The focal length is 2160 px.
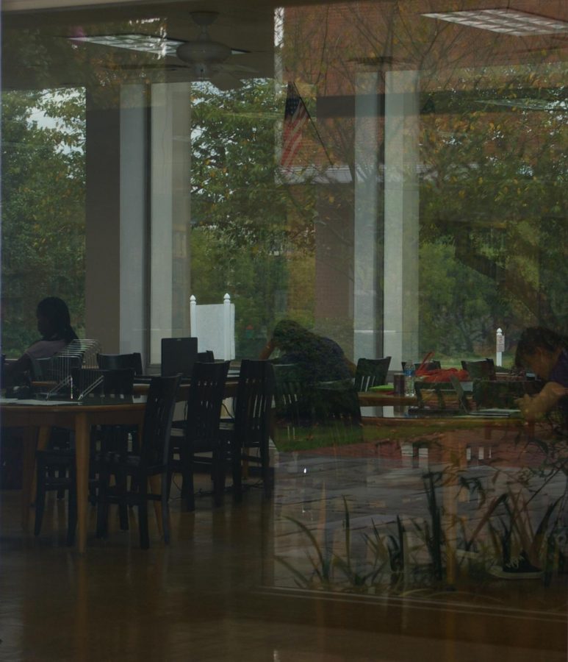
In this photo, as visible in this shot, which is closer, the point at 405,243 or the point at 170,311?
the point at 170,311

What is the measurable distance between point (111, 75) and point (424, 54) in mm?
2380

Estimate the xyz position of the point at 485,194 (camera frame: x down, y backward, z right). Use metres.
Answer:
(-0.92, -14.60, 1.36)

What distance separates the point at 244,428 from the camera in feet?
32.1

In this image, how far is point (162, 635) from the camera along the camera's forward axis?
5.90 m

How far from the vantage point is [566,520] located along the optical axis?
712cm

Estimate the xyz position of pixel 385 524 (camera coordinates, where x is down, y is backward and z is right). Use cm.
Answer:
(74, -827, 39)

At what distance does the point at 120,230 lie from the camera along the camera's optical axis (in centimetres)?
1161

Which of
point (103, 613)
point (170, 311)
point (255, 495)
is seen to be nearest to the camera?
point (103, 613)

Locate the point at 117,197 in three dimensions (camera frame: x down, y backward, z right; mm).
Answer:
(-730, -11841, -909)

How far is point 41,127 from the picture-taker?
34.5ft

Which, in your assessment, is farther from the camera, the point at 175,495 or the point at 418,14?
the point at 418,14

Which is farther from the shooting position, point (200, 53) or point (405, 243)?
point (405, 243)

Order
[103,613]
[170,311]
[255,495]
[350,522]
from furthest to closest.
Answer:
[170,311]
[255,495]
[350,522]
[103,613]

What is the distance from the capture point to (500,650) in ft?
18.4

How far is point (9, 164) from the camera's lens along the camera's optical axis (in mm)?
7956

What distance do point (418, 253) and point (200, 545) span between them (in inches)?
276

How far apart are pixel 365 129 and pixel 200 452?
18.2 ft

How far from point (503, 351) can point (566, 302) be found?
54 centimetres

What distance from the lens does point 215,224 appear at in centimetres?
1387

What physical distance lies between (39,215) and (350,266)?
14.5ft

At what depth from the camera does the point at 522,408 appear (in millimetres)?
7184

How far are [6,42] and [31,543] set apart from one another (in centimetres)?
298
